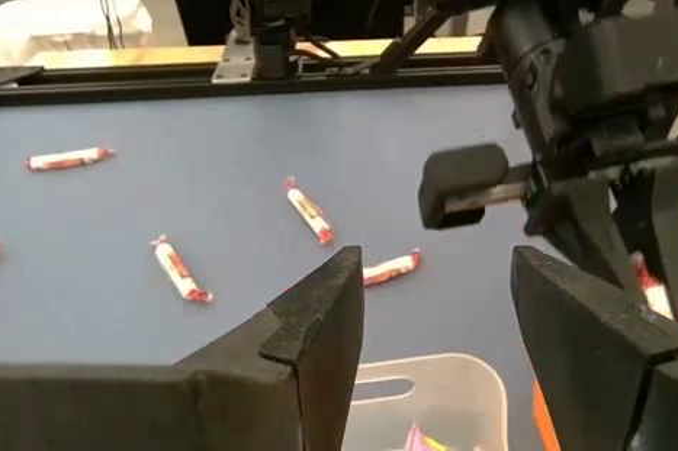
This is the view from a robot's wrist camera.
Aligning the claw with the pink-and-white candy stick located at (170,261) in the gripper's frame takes 0.193 metres to the left and 0.125 metres down.
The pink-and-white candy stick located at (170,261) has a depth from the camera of 0.379 metres.
